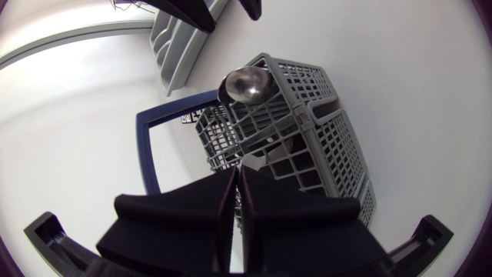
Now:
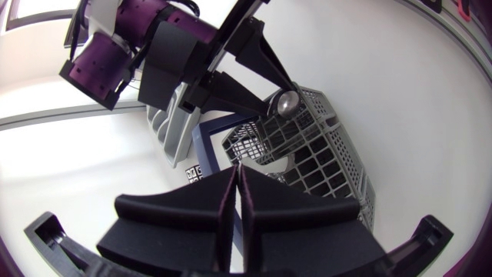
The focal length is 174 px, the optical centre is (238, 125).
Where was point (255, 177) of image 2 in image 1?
on the gripper
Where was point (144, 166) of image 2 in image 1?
[139, 91]
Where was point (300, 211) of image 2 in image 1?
on the gripper
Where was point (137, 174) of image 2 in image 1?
[131, 99]
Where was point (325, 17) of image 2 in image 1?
out of view
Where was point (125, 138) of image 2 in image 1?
[125, 60]
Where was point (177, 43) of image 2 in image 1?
out of view
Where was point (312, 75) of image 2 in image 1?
[365, 17]
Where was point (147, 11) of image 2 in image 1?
out of view
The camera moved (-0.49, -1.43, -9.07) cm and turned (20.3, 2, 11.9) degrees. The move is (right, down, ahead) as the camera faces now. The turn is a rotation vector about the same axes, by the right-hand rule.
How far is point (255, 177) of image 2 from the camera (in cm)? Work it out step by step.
In image 1: it moves with the camera, so can't triangulate
Estimated depth: about 7.9 cm
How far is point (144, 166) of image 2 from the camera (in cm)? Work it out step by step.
In image 1: (139, 91)
Lens distortion: too large to triangulate
Estimated depth: about 80.4 cm
